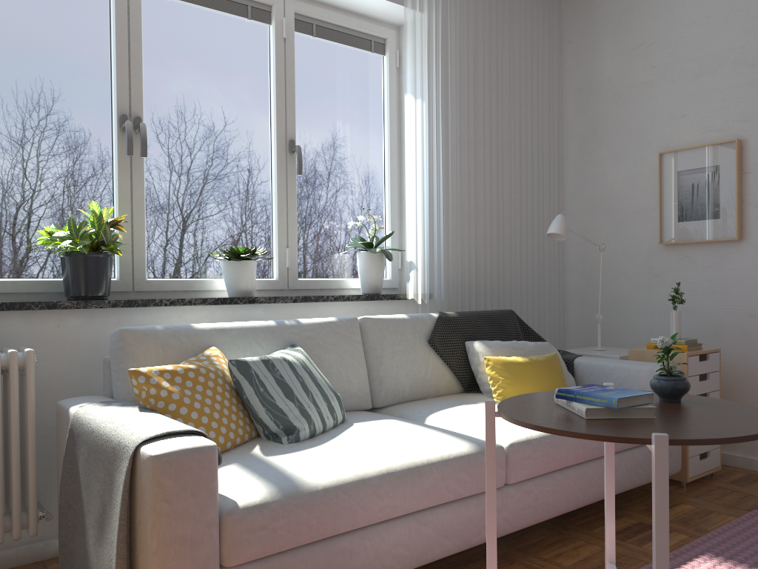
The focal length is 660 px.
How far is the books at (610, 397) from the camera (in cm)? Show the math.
Opposite edges: (555, 390), (653, 402)
True span: about 22.9 cm
Span in the image = sqrt((653 - 555)^2 + (402 - 390)^2) = 99 px
Depth = focal length * true span / span in the image = 660 * 22.9 / 99 = 152.7 cm
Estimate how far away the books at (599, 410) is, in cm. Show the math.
Opposite edges: (555, 402), (655, 409)
True span: about 23.8 cm
Span in the image = sqrt((655 - 555)^2 + (409 - 402)^2) = 100 px
Depth = focal length * true span / span in the image = 660 * 23.8 / 100 = 157.1 cm
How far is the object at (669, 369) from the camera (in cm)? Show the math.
Opposite edges: (659, 336), (677, 402)
True span: about 17.2 cm
Span in the image = sqrt((677 - 659)^2 + (402 - 336)^2) = 68 px
Depth = focal length * true span / span in the image = 660 * 17.2 / 68 = 166.9 cm
